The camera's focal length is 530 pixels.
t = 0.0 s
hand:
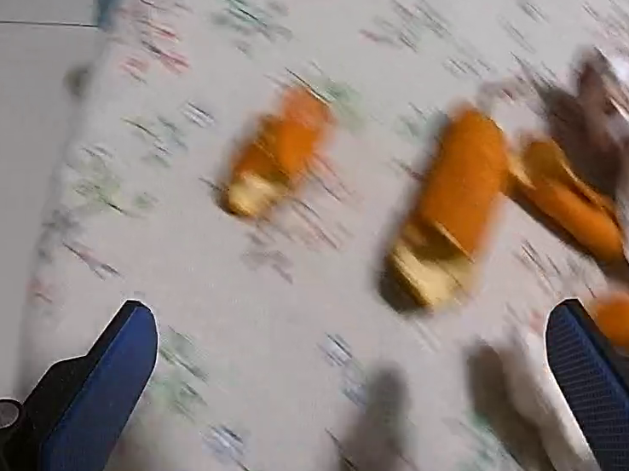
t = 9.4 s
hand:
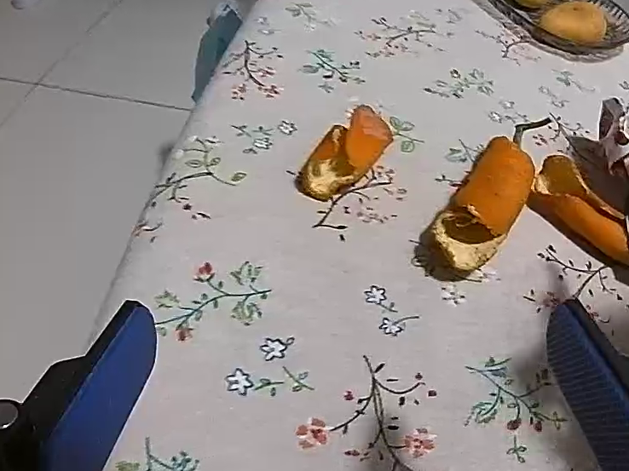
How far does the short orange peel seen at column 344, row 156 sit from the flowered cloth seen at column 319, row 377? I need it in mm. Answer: Straight line: 100 millimetres.
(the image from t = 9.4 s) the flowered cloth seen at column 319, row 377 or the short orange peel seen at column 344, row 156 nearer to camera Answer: The flowered cloth, it seems.
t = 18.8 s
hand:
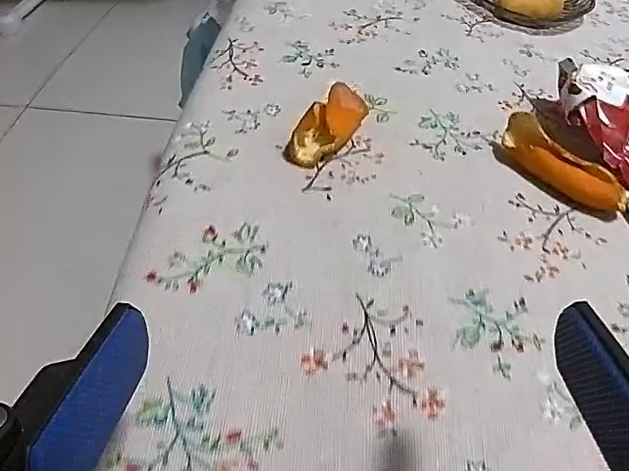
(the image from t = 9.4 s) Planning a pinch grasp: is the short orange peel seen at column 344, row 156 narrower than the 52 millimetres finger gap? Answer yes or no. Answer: yes
